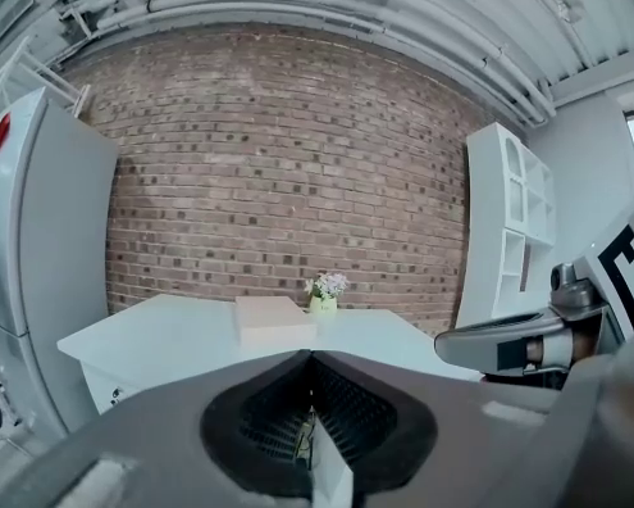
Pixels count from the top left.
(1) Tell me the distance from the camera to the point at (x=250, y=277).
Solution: 888 mm
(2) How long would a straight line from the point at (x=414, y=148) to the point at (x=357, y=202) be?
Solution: 535 mm
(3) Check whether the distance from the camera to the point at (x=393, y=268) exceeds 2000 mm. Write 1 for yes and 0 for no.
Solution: 0
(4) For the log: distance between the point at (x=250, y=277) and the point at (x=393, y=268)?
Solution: 761 mm
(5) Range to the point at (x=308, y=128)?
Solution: 901 mm
